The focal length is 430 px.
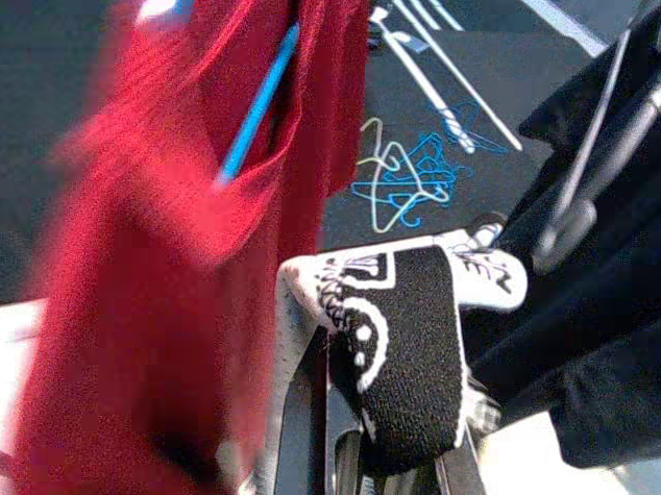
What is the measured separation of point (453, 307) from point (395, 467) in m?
0.027

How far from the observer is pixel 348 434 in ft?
0.226

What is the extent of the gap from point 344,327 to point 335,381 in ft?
0.035

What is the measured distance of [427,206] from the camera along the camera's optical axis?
1.218 metres

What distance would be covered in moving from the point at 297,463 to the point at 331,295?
0.027 m

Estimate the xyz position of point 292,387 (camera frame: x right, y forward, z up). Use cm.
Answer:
(-0.7, 7.5, -2.5)

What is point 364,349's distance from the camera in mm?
67

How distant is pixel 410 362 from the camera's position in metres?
0.066

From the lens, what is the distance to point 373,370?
0.213ft

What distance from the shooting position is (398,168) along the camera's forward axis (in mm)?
1291

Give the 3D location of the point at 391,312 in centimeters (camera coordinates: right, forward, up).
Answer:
(1.0, 7.1, -1.1)

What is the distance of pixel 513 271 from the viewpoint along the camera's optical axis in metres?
0.096

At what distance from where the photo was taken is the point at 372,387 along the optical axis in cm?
6.4

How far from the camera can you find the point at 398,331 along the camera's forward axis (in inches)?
2.71

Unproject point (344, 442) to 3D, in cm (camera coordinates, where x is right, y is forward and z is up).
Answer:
(0.2, 6.9, -3.2)

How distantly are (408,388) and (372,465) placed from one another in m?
0.015

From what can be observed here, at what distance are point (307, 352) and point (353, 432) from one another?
1.7 centimetres
